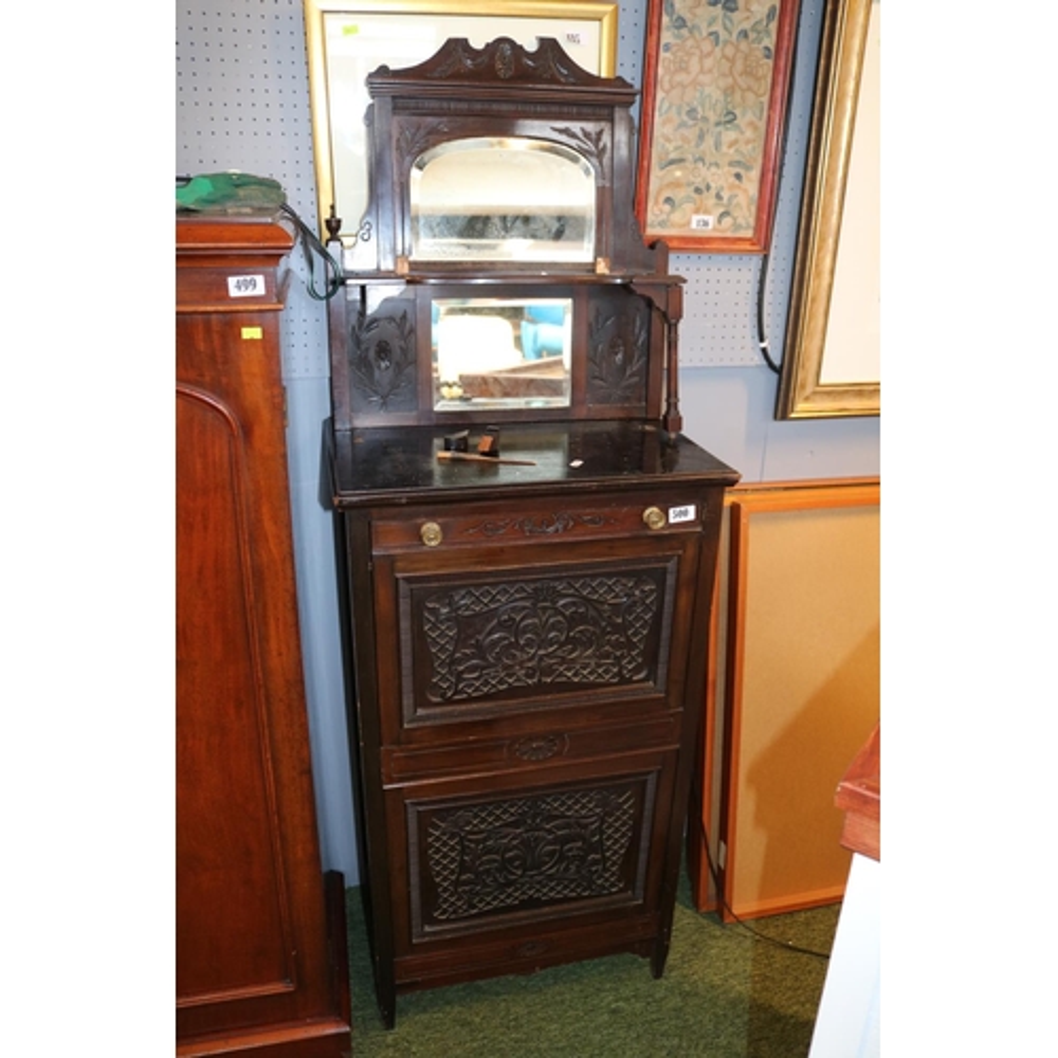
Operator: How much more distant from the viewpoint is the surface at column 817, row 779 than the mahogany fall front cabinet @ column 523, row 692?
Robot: 0.39 metres.
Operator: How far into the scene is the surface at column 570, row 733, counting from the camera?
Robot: 1.99 metres.
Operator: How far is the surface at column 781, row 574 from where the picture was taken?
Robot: 2.28 metres.
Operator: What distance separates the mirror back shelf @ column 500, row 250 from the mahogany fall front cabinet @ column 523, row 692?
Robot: 0.68 metres.
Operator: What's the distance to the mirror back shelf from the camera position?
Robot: 2.05 metres.
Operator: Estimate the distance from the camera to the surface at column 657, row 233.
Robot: 2.17 metres.
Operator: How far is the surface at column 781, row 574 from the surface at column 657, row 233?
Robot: 0.62 metres.
